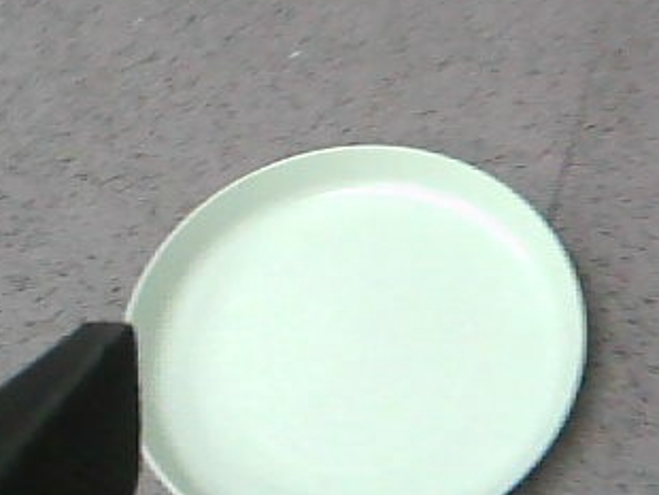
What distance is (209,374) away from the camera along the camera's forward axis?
0.441 meters

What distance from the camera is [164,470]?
0.411 metres

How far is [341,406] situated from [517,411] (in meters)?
0.070

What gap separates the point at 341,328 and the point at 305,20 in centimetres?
20.0

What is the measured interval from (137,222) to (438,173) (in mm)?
140

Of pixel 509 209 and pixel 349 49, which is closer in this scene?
pixel 509 209

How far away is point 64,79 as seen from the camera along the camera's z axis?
56.5 cm

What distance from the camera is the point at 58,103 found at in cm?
55.4

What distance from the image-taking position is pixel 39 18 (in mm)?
604

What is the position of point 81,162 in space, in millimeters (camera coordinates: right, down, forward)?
(-120, -42, 524)

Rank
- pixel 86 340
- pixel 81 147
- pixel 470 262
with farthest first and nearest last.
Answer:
pixel 81 147 → pixel 470 262 → pixel 86 340

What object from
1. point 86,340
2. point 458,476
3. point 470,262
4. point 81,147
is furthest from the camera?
point 81,147

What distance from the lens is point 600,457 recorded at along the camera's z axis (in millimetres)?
393

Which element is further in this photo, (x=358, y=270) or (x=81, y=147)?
(x=81, y=147)

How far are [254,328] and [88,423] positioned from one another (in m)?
0.349

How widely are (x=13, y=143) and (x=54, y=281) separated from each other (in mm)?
97

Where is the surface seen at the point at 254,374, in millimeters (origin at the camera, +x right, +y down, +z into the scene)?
(-30, 51, 439)

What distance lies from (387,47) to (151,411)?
22.7cm

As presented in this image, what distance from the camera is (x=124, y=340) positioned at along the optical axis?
0.375 ft

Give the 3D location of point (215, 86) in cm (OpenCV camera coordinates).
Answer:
(-5.9, -8.4, 54.5)

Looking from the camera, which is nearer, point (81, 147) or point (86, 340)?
point (86, 340)

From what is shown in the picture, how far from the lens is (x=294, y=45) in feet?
1.826

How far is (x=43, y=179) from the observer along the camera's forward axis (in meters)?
0.521
